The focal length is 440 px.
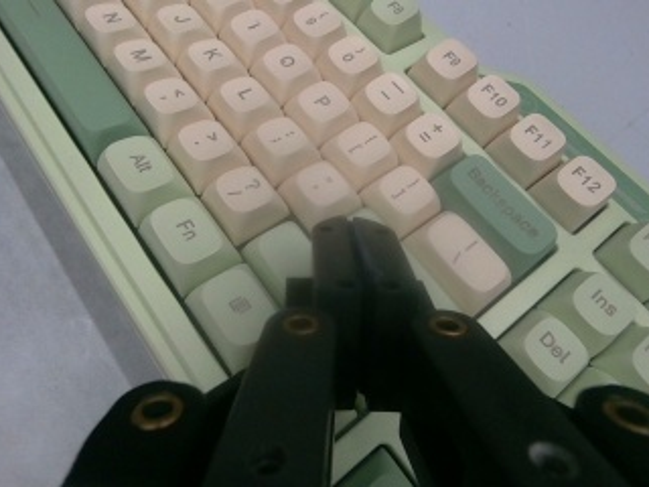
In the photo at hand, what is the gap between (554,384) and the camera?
107 millimetres

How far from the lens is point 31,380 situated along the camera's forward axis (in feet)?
0.36

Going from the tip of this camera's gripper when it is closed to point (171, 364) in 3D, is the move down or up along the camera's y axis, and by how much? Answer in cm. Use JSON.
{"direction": "down", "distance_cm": 2.1}

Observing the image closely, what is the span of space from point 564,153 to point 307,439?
0.13 metres

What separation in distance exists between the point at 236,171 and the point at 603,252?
4.21 inches

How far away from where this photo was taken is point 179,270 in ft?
0.34

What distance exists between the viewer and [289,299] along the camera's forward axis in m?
0.08

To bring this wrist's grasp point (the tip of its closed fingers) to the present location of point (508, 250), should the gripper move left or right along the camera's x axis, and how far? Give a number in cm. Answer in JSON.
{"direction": "right", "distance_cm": 4.3}

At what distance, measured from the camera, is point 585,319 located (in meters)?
0.11

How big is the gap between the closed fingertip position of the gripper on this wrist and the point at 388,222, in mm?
19

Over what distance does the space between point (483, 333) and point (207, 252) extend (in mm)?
65

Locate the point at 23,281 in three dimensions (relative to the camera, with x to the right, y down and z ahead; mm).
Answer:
(-85, 11, 121)

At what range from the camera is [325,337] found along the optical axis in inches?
2.70

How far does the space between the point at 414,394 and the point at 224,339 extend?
4.6 cm

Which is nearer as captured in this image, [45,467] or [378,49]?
[45,467]

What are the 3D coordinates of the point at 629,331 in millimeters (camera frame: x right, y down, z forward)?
(81, 23, 118)

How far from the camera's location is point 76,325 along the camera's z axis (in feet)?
0.39

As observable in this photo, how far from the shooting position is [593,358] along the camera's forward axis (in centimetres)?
11.5

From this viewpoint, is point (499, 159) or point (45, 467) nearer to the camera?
point (45, 467)

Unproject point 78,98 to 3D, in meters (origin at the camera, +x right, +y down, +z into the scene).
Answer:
(-0.069, -0.041, 0.121)

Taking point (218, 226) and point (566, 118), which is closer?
point (218, 226)

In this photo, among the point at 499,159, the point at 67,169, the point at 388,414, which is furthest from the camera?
the point at 499,159

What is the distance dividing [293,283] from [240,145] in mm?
56

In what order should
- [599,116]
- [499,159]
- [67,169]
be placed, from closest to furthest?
[67,169]
[499,159]
[599,116]

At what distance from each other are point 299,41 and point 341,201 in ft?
0.21

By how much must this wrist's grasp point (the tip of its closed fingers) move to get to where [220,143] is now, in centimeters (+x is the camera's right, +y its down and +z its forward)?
(-3.5, -3.4, 0.8)

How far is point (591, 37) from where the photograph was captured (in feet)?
0.80
